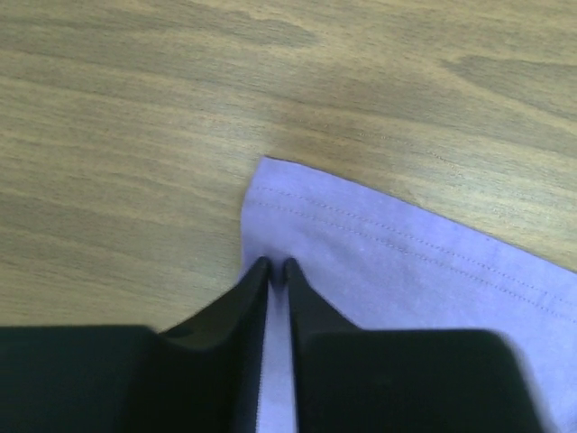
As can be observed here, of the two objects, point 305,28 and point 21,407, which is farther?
point 305,28

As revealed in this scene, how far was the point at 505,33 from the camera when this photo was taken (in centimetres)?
13.1

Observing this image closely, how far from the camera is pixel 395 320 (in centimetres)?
15.7

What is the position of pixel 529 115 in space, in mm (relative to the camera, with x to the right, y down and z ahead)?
(94, -41, 137)

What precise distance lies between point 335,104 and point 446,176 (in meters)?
0.05

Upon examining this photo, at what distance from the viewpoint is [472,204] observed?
0.476 ft

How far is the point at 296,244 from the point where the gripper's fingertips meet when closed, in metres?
0.01

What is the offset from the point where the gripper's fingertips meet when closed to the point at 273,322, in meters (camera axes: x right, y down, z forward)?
(-0.001, 0.026, 0.008)

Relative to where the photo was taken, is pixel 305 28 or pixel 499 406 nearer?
pixel 499 406

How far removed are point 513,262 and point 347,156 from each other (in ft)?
0.28

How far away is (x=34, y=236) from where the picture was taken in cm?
15.5

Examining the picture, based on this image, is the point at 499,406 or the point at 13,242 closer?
the point at 499,406

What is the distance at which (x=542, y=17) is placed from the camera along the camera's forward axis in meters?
0.13

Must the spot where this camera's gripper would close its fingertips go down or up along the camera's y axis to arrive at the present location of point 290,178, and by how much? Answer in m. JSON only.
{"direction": "up", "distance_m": 0.036}

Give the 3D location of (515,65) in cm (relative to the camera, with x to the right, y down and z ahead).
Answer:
(8.6, -5.9, 13.3)

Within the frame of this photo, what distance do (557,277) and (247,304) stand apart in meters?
0.14

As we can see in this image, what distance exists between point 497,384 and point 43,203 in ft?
0.58

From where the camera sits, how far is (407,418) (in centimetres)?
2.8

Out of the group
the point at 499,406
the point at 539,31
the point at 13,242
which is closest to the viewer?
the point at 499,406

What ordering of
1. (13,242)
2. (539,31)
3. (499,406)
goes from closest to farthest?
(499,406) → (539,31) → (13,242)

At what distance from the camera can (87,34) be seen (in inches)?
5.37

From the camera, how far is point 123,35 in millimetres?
136

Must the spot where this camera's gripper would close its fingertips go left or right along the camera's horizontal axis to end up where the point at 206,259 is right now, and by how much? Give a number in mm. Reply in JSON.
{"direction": "left", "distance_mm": 30}

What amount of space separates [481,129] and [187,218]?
12.5 centimetres

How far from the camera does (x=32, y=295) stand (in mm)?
161

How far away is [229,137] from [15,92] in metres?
0.09

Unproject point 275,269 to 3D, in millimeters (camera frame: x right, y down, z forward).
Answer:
(-7, 21, 152)
